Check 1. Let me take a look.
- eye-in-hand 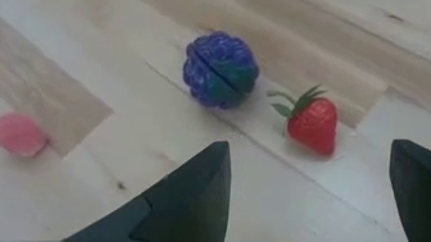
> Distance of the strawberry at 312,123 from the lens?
247 mm
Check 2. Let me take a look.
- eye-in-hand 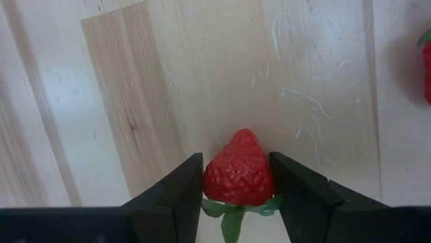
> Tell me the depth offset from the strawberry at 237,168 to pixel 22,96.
38 mm
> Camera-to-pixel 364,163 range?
103 mm
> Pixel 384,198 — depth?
105 mm
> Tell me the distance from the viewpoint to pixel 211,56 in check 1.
263 mm
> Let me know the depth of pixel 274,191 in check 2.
93 mm
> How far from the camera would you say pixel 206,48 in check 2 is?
102 mm
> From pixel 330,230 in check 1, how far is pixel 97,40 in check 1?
238 mm
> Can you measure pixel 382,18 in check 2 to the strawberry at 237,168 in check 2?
85 mm
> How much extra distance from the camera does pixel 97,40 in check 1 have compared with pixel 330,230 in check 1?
116 mm
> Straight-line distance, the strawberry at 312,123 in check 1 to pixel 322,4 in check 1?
130 mm
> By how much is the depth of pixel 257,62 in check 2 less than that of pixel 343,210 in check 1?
143 mm
